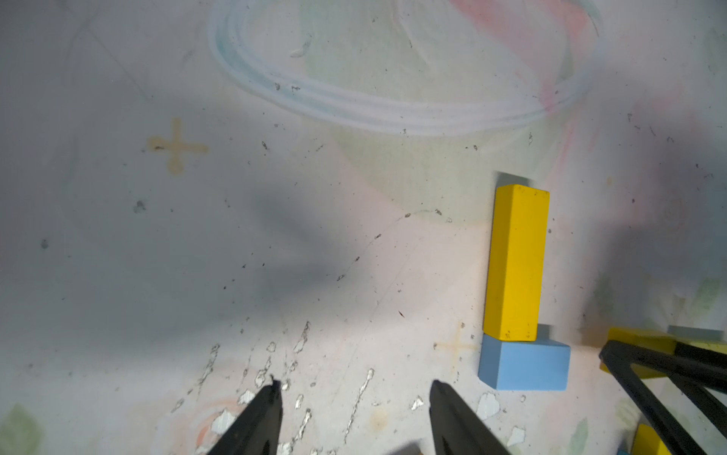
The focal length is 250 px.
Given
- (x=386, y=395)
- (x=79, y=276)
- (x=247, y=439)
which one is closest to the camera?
(x=247, y=439)

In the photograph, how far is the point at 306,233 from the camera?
13.5cm

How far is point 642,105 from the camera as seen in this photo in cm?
20.7

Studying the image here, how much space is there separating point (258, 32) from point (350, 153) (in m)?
0.070

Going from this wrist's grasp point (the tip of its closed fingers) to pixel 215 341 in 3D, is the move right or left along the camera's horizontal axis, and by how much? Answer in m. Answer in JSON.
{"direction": "left", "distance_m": 0.069}

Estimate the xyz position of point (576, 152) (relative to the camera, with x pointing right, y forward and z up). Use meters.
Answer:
(0.163, 0.188, 0.061)

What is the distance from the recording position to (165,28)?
11.5 centimetres

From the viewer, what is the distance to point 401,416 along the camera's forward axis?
0.501 feet

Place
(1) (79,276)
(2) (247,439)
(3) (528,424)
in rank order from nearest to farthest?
1. (2) (247,439)
2. (1) (79,276)
3. (3) (528,424)

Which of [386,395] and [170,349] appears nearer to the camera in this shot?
[170,349]

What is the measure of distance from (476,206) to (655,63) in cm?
20.9

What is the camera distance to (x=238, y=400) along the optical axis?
0.127 meters

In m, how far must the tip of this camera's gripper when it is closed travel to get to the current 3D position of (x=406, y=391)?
0.073

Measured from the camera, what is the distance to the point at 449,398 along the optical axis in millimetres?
81

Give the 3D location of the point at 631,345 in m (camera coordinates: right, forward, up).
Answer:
(0.177, 0.163, -0.062)

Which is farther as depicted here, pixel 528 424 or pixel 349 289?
pixel 528 424

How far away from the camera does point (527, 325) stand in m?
0.159

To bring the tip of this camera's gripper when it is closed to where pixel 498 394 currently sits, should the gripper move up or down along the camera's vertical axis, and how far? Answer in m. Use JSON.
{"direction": "down", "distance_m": 0.046}

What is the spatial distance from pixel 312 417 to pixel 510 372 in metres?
0.121

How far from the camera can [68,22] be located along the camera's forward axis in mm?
106

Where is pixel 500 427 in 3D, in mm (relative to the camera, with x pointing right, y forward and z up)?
(98, 173, -118)

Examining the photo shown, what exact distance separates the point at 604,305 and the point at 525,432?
0.364ft

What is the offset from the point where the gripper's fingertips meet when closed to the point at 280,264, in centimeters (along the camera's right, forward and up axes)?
(-3.9, 3.6, 3.9)

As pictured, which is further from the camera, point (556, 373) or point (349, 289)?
point (556, 373)

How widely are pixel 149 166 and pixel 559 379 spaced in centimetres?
26.0

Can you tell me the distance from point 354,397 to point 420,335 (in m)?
0.051

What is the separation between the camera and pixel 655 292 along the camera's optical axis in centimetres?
21.8
